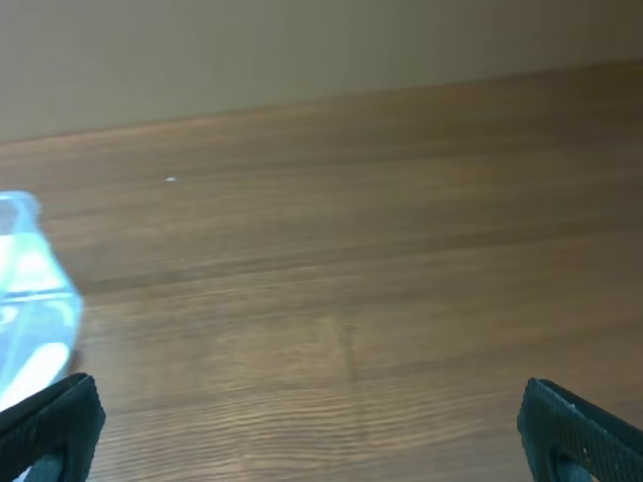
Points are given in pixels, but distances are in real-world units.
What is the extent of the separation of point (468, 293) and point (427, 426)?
0.107 m

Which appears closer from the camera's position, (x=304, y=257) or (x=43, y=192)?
(x=304, y=257)

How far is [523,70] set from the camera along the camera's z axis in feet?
1.792

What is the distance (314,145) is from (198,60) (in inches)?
5.88

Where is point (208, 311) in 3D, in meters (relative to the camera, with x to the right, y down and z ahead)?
(-0.085, 0.052, 0.322)

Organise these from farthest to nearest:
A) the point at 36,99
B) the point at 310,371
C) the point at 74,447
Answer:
the point at 36,99, the point at 310,371, the point at 74,447

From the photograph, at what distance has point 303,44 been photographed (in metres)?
0.461

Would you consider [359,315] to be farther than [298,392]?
Yes

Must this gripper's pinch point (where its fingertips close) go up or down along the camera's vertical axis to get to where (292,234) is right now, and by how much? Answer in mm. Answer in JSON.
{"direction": "up", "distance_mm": 40}

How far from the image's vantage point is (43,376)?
279mm

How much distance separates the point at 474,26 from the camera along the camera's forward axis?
487 millimetres

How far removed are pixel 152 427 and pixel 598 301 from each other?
12.75 inches

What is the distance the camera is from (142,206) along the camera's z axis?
39.8 centimetres

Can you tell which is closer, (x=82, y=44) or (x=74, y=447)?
(x=74, y=447)

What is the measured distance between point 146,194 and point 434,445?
323mm

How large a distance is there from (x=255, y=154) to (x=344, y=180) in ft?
0.328

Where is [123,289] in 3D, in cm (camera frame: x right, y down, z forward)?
(-15.5, 3.8, 33.6)

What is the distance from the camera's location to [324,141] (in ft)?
1.517

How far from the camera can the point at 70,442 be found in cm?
8.2

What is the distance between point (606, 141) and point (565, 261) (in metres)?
0.189

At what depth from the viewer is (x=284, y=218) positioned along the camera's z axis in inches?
15.20

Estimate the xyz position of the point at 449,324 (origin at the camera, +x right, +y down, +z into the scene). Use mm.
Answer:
(91, 60, 314)

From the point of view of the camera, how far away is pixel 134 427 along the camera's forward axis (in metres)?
0.267

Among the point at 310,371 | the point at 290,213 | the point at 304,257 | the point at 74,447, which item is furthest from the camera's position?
the point at 290,213

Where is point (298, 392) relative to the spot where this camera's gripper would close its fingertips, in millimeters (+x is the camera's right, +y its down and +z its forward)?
(-12, 64, 187)

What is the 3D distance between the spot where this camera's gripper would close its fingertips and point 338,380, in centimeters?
20.0

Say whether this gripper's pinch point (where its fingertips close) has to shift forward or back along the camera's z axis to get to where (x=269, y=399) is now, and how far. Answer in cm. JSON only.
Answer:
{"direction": "forward", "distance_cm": 18.3}
